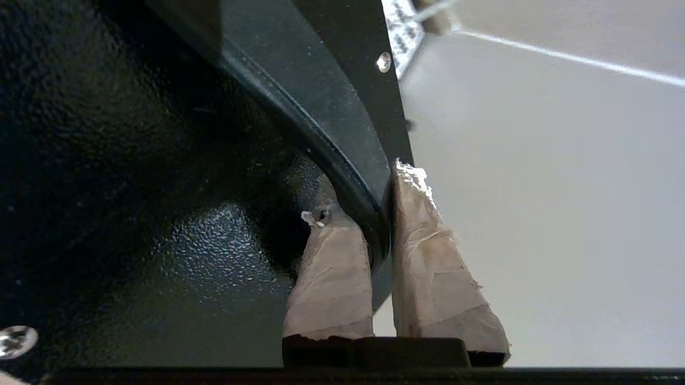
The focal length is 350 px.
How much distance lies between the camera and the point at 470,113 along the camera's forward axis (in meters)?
0.449

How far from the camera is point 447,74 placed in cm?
46.1

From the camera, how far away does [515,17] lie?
0.325 meters

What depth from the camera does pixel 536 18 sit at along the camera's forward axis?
316 mm

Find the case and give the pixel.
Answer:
[134,161]

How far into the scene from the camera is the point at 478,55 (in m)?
0.425
